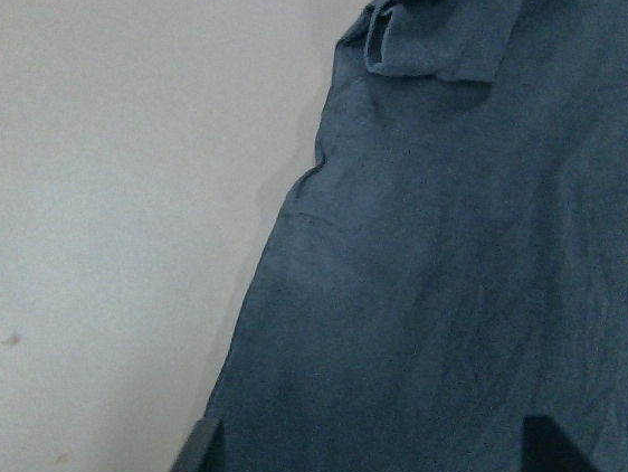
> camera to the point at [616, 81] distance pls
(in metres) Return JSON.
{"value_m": 0.253}
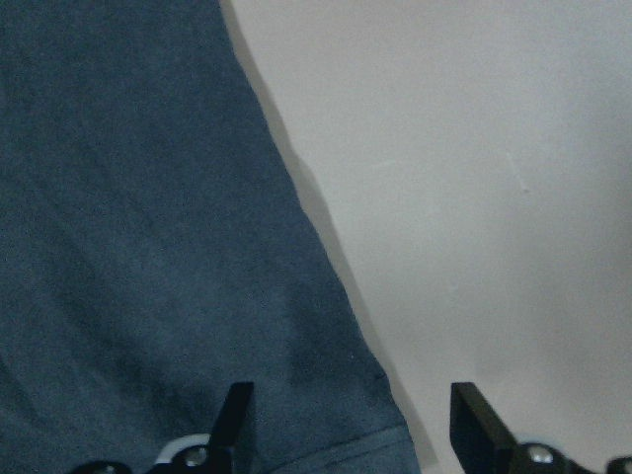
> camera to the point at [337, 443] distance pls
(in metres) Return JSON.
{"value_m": 0.171}
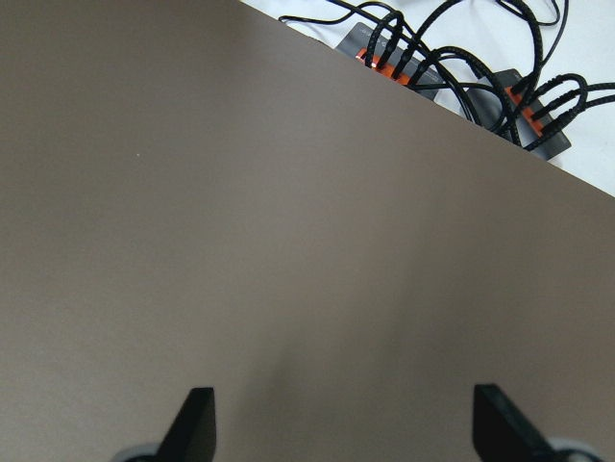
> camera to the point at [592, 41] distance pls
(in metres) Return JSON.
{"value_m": 0.496}
